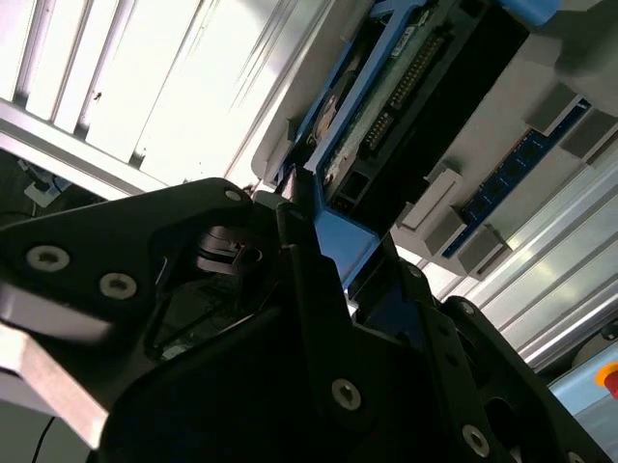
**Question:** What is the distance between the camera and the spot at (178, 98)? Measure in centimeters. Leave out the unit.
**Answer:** 25.4

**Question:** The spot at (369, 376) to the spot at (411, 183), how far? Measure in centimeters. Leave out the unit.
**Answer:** 7.0

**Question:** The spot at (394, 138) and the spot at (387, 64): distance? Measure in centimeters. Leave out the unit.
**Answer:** 3.6

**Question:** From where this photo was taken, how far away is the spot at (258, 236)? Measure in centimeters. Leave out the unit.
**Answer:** 11.3

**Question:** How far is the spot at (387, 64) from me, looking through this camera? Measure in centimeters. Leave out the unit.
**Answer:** 13.8

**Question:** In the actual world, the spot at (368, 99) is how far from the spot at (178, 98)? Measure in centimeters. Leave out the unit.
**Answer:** 16.3

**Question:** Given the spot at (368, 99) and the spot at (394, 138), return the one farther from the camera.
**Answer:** spot at (368, 99)

